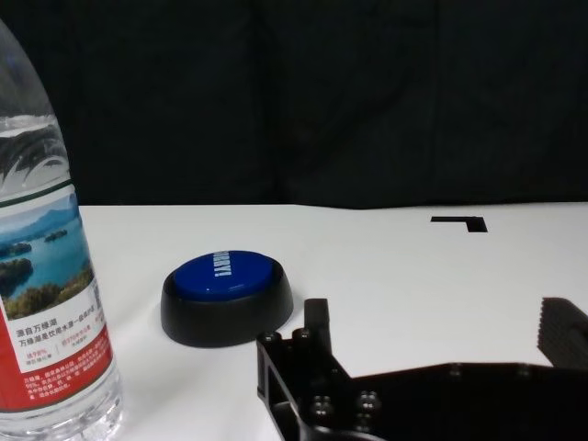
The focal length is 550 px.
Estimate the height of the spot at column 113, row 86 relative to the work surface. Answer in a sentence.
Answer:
The spot at column 113, row 86 is 0.135 metres above the work surface.
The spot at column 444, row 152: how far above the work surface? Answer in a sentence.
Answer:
The spot at column 444, row 152 is 0.058 metres above the work surface.
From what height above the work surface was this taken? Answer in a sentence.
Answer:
The lens's height over the work surface is 0.177 metres.
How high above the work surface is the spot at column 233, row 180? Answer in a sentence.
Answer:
The spot at column 233, row 180 is 0.026 metres above the work surface.
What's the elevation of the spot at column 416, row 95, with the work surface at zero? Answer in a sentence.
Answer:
Relative to the work surface, the height of the spot at column 416, row 95 is 0.112 metres.
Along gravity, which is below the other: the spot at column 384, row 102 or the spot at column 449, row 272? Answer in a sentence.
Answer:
The one that's lower is the spot at column 449, row 272.
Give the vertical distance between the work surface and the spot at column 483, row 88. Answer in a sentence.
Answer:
Relative to the work surface, the height of the spot at column 483, row 88 is 0.115 metres.
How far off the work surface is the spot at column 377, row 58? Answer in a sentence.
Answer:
The spot at column 377, row 58 is 0.147 metres above the work surface.
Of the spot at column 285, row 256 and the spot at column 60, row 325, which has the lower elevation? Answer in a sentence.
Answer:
Of the spot at column 285, row 256 and the spot at column 60, row 325, the spot at column 285, row 256 is lower.
